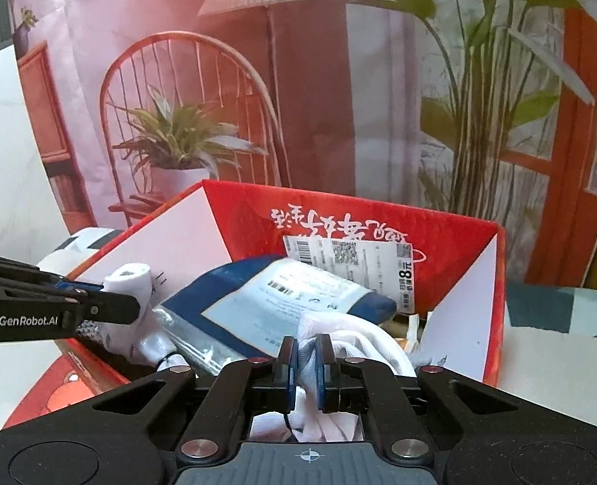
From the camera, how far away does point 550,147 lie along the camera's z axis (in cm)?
36.7

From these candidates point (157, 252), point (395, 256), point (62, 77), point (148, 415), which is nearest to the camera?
point (148, 415)

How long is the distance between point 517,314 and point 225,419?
36.9 cm

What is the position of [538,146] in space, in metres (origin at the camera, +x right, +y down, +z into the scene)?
(0.307, -0.128, 0.375)

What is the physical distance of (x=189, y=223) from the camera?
363 millimetres

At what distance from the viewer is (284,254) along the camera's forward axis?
0.366 metres

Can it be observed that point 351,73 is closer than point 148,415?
No

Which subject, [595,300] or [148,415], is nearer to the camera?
[148,415]

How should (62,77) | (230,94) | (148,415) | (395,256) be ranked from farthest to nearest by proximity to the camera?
1. (62,77)
2. (230,94)
3. (395,256)
4. (148,415)

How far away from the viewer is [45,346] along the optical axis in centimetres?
35.2

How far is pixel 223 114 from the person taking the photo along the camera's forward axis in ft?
1.754

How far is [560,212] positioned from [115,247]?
53.9cm

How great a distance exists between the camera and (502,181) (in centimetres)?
42.1

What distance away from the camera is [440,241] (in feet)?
0.901

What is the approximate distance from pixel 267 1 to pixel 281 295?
0.393m

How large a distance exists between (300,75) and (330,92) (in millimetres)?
48

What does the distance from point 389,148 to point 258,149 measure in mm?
204

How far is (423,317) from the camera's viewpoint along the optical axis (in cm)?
31.6

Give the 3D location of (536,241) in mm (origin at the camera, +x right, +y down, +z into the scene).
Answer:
(342, -5, 435)

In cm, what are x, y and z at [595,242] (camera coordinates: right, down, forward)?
(43.4, -0.6, 39.0)

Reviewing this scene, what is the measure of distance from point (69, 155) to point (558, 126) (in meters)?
0.968

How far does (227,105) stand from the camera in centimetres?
52.4

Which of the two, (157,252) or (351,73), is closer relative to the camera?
(157,252)
